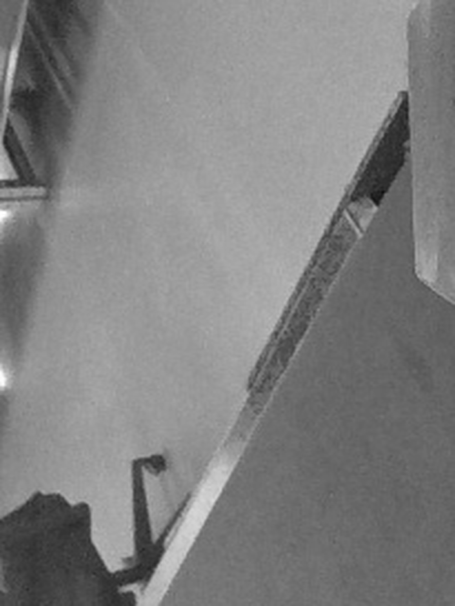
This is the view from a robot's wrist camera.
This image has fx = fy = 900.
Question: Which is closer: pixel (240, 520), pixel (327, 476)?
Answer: pixel (327, 476)

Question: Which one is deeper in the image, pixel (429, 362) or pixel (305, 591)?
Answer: pixel (305, 591)

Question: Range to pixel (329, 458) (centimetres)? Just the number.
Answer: 72.2

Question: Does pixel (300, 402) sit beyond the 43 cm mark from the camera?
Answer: Yes

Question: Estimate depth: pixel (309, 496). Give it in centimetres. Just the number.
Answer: 75.6

